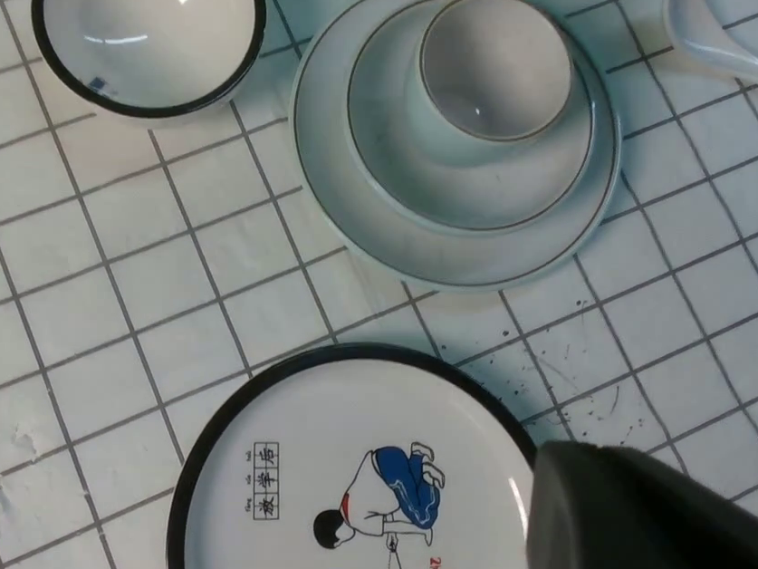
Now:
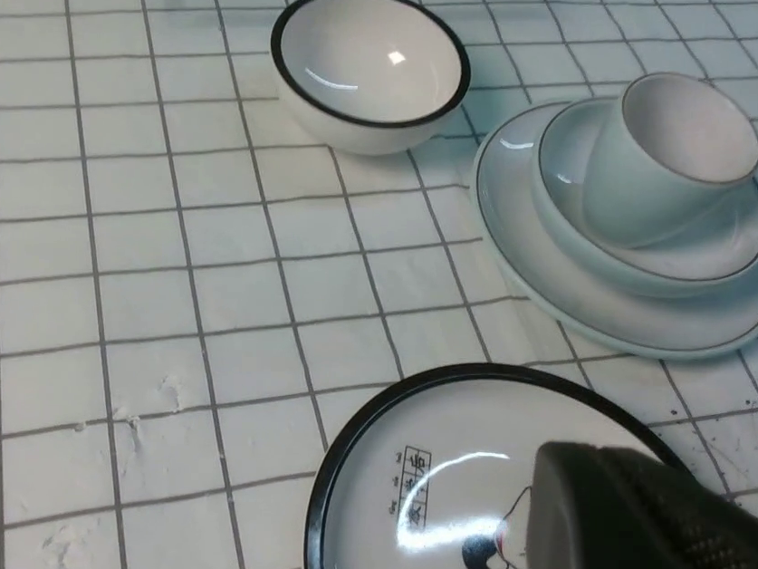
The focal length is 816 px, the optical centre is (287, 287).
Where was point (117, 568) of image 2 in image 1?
out of view
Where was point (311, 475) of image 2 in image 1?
[170, 491]
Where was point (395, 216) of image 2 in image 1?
[219, 176]
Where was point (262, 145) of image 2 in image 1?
[63, 120]
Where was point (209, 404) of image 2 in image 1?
[65, 443]
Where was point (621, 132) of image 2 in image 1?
[420, 89]
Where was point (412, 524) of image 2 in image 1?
[267, 515]
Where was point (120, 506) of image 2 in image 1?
[2, 565]
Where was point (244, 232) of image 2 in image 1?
[65, 237]
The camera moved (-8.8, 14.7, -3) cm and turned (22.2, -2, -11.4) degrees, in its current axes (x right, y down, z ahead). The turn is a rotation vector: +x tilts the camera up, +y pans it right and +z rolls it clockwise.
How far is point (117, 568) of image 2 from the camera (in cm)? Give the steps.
Same point in image 1: out of view, so can't triangulate
Depth ~ 33.6 cm
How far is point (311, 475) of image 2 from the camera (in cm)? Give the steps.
Same point in image 1: (170, 491)
Lens distortion: small
Corrected for the turn = (170, 491) rotated by (-22.2, 2, 11.4) degrees = (99, 847)
Parallax in y = 847 - 475 = 372 px
Pixels from centre = 847 - 287 = 560 px
Depth = (focal length * move down - pixels from centre * move ahead) / parallax = (816 * 14.7 - 560 * (-3)) / 372 = (11995.2 - (-1680)) / 372 = 13675.2 / 372 = 36.8 cm
